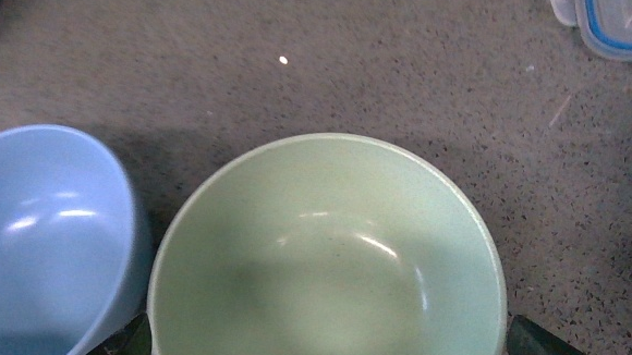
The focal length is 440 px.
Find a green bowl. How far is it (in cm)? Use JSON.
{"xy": [328, 294], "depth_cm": 21.3}
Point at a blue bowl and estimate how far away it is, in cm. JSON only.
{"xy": [45, 244], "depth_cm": 25.0}
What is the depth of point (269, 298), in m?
0.22
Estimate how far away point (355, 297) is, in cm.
21.0
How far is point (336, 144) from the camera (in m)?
0.18
